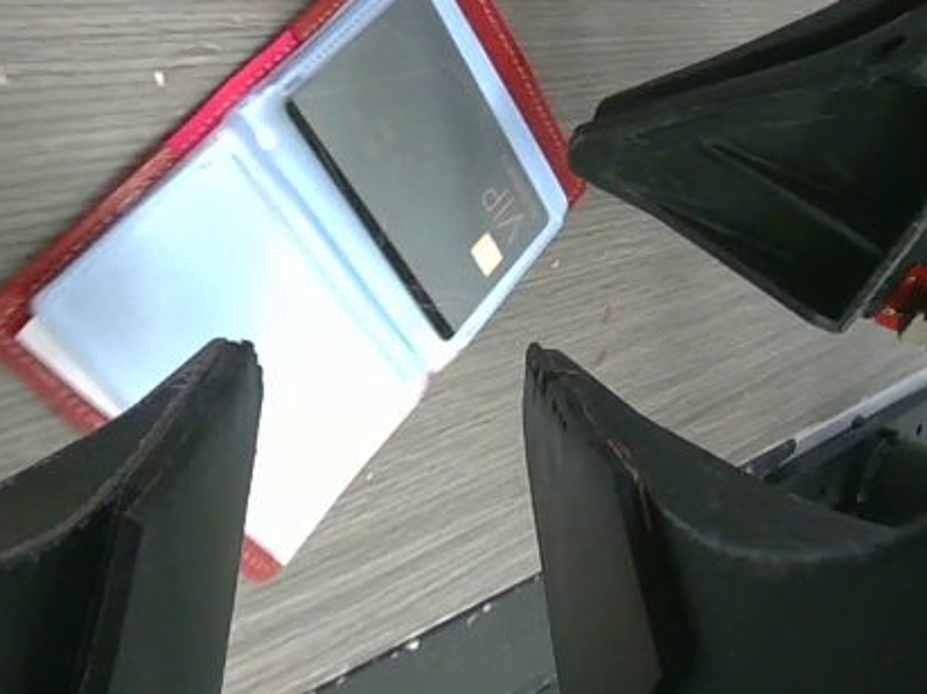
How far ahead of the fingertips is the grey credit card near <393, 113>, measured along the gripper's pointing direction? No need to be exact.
Estimated 10 cm.
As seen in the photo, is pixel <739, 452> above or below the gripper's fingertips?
In the photo, pixel <739, 452> is below the gripper's fingertips.
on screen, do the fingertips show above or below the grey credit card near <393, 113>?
The fingertips appear below the grey credit card near <393, 113> in the picture.
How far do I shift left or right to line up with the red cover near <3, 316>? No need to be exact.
Just about 8 cm to the left.
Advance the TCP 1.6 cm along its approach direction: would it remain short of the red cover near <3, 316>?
Yes
